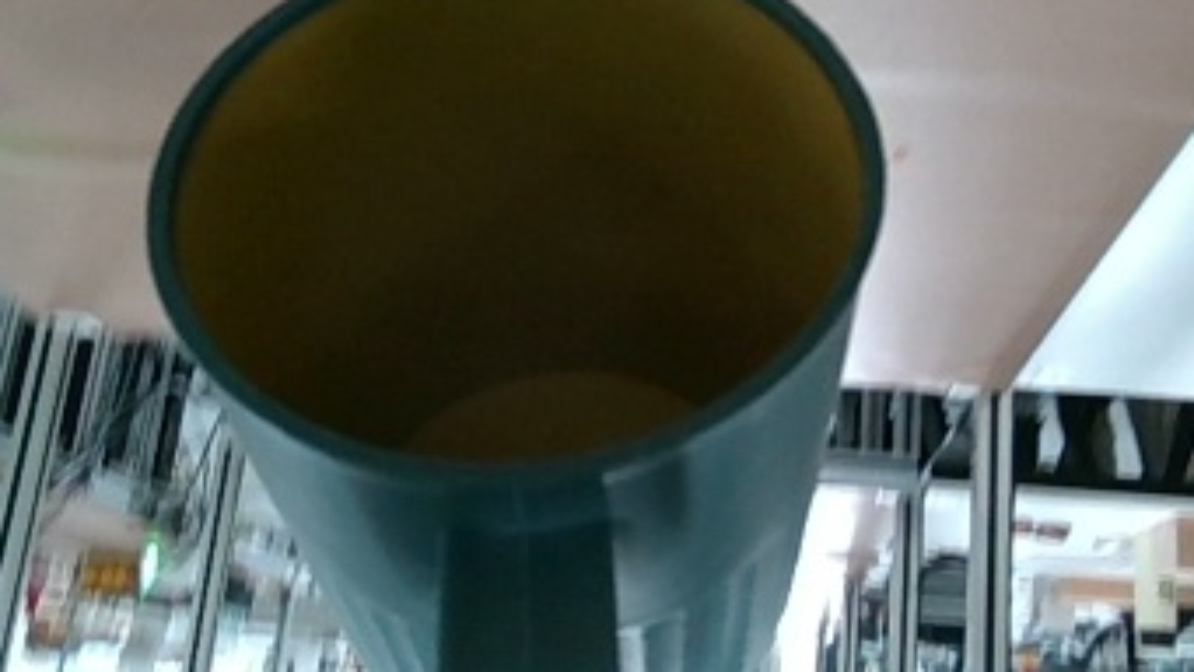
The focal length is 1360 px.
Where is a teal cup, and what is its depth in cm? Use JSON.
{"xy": [519, 208], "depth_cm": 19.3}
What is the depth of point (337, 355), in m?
0.190
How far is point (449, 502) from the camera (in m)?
0.127
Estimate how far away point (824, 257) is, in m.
0.165
